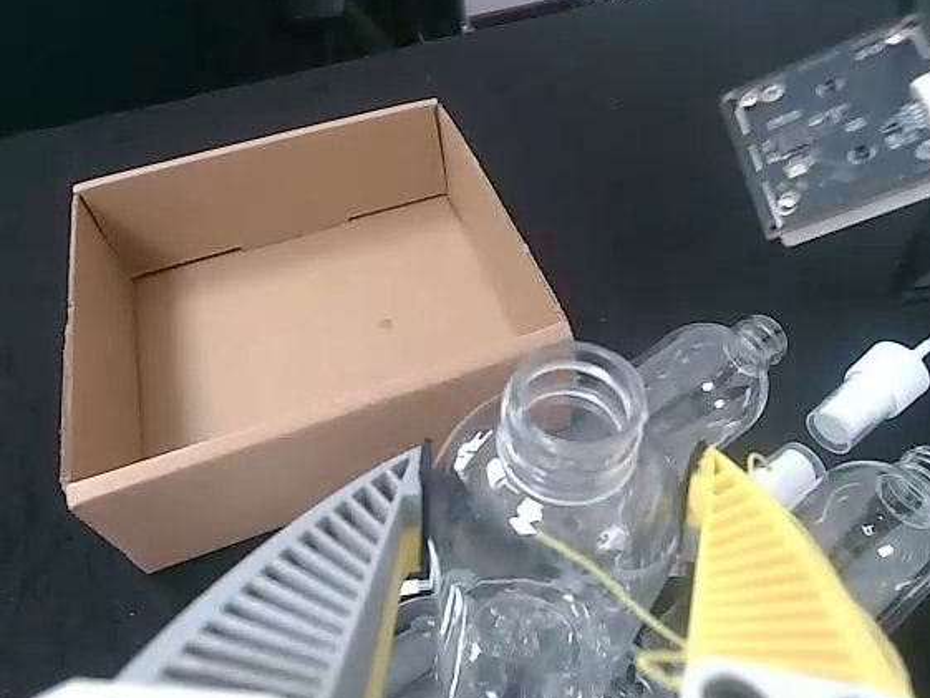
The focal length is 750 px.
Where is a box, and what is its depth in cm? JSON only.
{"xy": [334, 470], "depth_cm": 24.3}
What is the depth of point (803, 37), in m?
0.449
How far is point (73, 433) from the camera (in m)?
0.234
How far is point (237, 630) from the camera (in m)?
0.085
